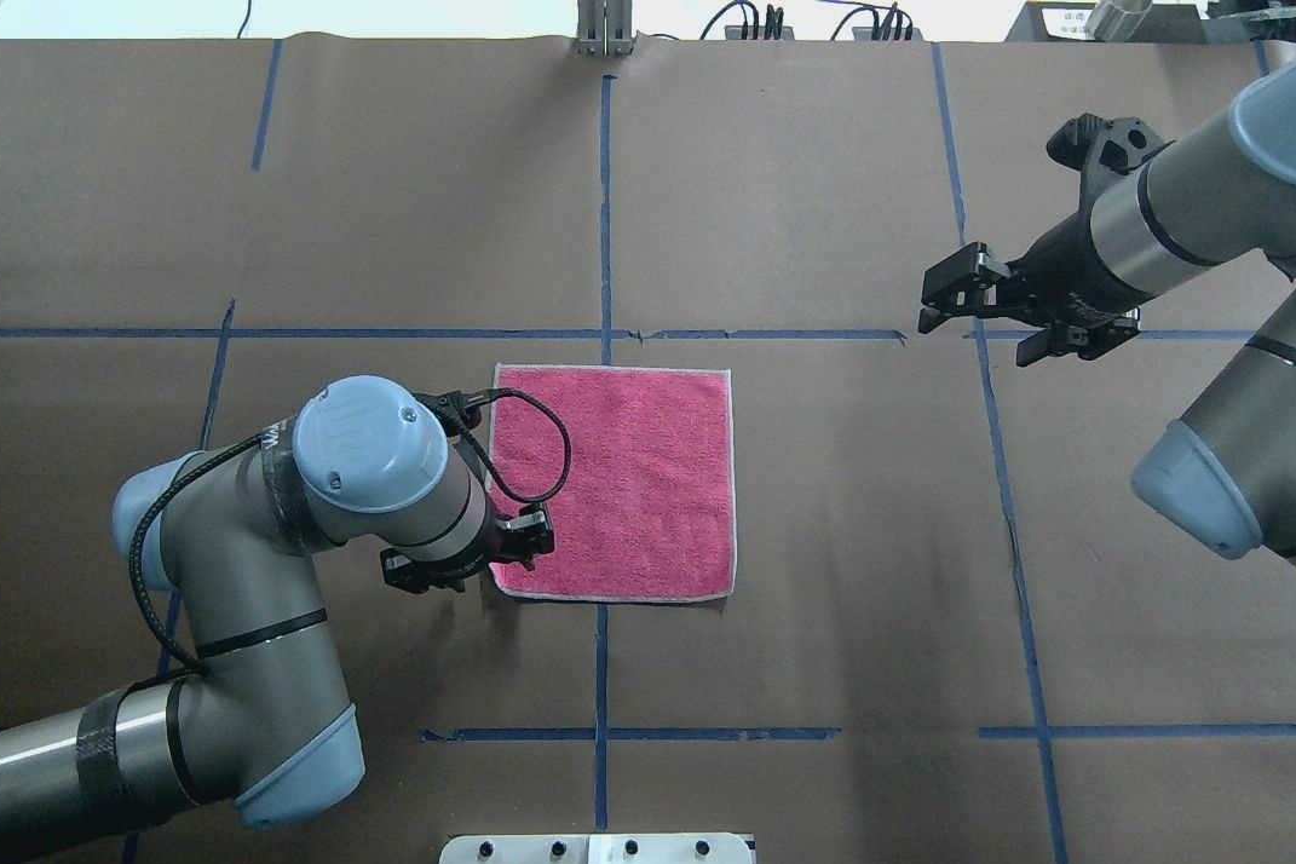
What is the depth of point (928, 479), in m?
0.846
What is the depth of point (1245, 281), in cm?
93.1
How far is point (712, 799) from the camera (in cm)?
73.8
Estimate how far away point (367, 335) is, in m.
0.897
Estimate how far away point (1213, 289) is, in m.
0.924
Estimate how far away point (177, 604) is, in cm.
79.2
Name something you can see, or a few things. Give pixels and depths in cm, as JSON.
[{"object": "pink towel with white hem", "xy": [643, 508], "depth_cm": 82.9}, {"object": "metal cylinder weight", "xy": [1111, 21], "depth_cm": 107.9}, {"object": "aluminium frame post", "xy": [604, 26], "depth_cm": 98.9}, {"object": "left black braided cable", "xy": [161, 646], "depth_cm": 78.1}]
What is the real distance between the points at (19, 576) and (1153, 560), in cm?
108.0
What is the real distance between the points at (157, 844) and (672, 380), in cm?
62.2
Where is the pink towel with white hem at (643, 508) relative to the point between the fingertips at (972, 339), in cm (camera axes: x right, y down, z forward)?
-27.1, 15.2, 12.4
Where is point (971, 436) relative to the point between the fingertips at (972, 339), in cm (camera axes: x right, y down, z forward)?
6.2, 8.1, 15.4
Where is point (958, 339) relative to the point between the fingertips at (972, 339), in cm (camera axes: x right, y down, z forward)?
6.5, -2.2, 19.3
